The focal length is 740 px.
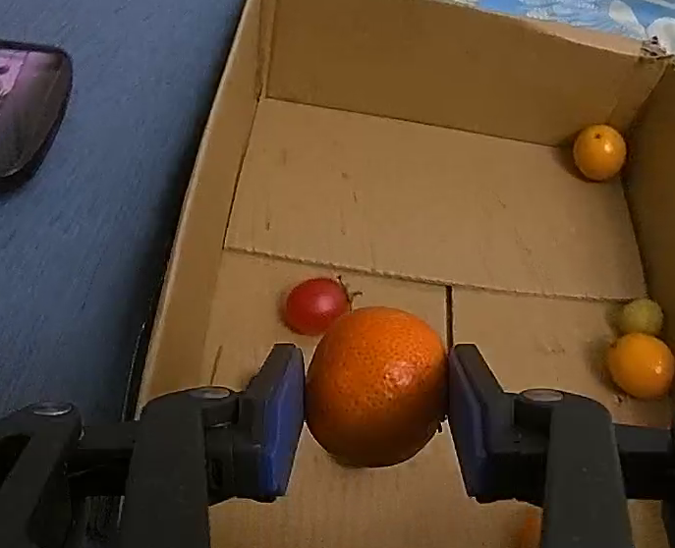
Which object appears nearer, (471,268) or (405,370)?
(405,370)

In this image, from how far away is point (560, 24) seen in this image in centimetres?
42.3

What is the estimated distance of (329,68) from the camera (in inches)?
18.08

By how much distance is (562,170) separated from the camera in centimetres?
48.4

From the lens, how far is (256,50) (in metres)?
0.435

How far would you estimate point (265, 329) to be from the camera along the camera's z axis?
388 mm

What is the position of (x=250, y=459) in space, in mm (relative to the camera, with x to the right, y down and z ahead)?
(-13, 26, 101)

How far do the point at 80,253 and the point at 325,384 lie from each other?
178 millimetres

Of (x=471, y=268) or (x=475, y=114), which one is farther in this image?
(x=475, y=114)

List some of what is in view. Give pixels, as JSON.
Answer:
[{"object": "open cardboard box", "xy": [204, 207]}]

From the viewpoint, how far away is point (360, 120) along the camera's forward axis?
48.5 centimetres

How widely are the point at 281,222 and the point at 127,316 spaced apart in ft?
0.456

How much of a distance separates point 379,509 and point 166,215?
172mm

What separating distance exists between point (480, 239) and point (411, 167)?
0.067m

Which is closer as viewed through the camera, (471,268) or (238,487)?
(238,487)

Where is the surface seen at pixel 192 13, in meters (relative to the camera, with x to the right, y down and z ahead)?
(-0.081, -0.140, 0.374)

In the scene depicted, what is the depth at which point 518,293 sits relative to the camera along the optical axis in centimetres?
42.4

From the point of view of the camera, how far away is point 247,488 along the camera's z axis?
0.104 metres
